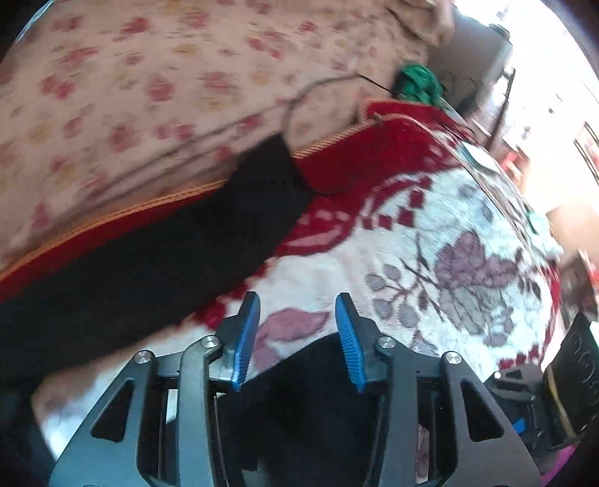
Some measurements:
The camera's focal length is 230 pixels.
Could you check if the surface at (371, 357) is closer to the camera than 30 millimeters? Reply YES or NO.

NO

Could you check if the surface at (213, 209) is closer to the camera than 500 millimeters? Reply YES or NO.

YES

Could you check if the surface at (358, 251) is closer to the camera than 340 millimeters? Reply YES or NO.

YES

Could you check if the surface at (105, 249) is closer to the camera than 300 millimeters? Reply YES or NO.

YES

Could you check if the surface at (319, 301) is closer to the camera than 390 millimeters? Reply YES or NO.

YES

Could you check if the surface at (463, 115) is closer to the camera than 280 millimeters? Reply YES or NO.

NO

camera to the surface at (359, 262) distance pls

246 millimeters

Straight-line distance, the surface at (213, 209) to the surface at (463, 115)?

712 millimeters

